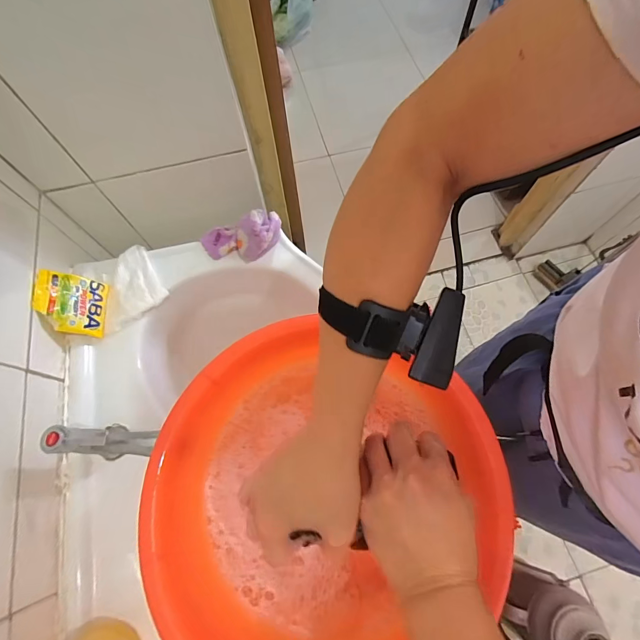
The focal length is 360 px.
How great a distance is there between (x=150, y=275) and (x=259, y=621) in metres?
0.482

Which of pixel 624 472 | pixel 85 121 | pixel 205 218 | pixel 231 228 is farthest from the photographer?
pixel 205 218

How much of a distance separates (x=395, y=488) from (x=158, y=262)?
20.39 inches

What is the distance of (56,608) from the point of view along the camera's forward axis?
447 millimetres

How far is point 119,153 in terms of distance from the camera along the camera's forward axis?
0.532 m

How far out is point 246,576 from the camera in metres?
0.437

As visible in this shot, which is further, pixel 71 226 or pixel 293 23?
pixel 293 23

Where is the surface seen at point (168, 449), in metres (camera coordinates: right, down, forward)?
(-0.162, 0.137, 0.410)

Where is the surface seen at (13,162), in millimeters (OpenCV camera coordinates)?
(-436, -227, 513)

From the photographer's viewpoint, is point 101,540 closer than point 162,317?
Yes

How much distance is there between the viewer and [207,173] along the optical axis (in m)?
0.677

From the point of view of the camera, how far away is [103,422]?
1.730 ft

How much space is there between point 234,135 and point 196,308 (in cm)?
29.6

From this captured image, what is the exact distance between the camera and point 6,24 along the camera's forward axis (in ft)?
1.190

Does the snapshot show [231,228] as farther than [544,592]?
No

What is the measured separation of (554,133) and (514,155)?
2.1cm

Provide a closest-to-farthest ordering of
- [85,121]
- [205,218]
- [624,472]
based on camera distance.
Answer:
[624,472] → [85,121] → [205,218]

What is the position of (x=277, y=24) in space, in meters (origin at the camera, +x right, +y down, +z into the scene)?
(-0.201, -1.412, 1.612)

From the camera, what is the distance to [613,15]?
0.125 m

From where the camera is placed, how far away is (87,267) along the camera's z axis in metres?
0.604

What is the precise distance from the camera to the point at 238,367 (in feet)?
1.449

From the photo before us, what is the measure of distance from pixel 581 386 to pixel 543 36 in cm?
24.7
